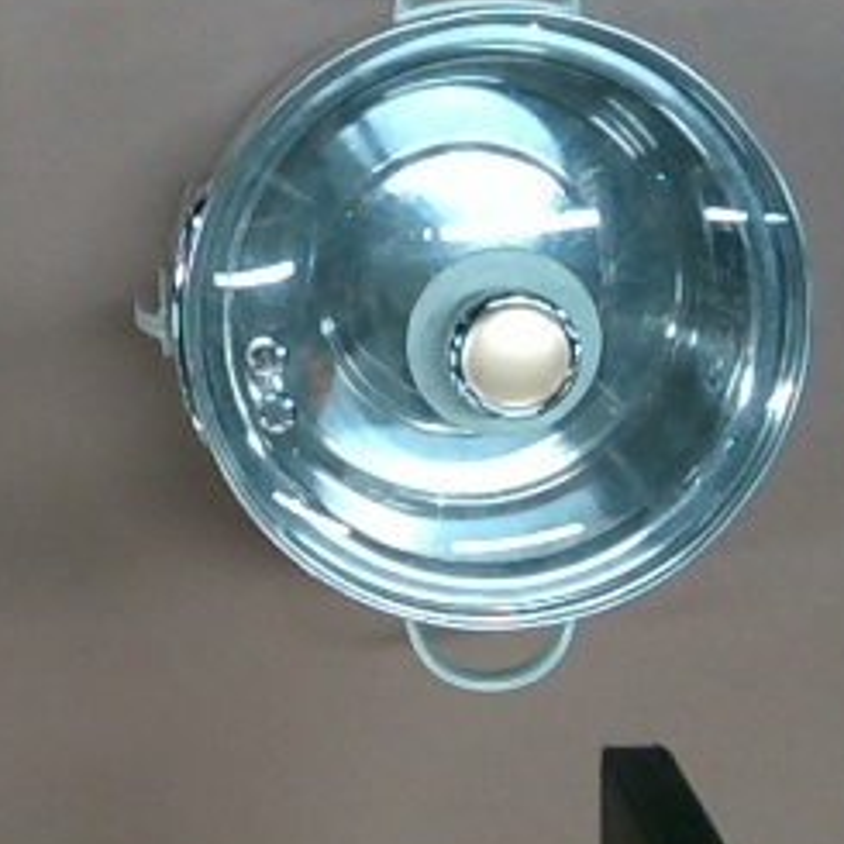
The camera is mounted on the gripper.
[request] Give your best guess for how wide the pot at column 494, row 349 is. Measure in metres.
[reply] 0.245 m
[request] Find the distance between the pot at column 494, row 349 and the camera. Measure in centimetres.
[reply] 46.4 cm
